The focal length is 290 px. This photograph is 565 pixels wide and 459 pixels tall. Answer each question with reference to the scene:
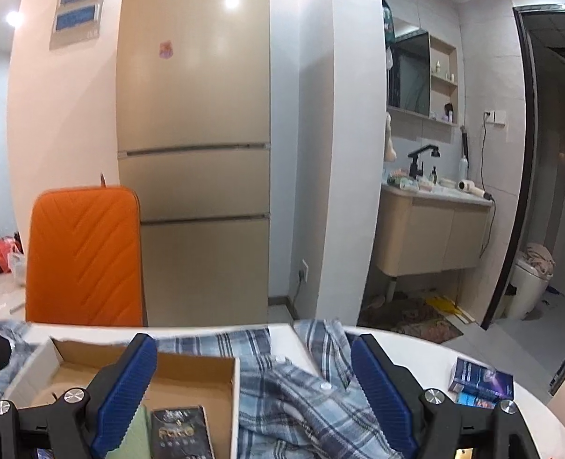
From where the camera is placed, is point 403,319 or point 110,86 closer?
point 110,86

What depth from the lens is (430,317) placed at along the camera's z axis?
1.656 m

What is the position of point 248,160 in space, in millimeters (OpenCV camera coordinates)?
(-109, -231, 935)

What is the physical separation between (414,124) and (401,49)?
1.567 ft

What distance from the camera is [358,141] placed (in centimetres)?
107.8

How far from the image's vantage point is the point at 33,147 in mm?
1095

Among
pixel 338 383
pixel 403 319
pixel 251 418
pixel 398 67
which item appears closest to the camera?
pixel 251 418

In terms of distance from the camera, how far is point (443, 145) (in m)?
1.647

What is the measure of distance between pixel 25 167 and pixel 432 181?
2435 mm

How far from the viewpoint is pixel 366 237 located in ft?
3.981

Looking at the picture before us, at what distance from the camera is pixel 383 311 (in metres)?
1.716

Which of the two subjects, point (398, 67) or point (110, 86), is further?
point (398, 67)

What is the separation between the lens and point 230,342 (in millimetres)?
357

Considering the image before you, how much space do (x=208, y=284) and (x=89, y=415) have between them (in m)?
1.017

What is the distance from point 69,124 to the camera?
3.703ft

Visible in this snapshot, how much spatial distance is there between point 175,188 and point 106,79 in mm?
857

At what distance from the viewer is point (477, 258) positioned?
144.5 cm

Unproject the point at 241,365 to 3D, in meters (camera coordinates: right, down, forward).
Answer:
(-0.046, 0.161, 0.311)

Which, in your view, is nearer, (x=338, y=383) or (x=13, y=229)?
(x=338, y=383)

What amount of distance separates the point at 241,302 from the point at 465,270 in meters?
1.571

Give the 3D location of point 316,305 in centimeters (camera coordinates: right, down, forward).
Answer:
(15.9, 34.2, 126.9)

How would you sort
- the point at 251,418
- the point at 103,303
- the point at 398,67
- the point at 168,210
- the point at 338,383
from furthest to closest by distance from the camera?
1. the point at 398,67
2. the point at 168,210
3. the point at 103,303
4. the point at 338,383
5. the point at 251,418

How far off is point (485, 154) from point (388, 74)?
80.6cm
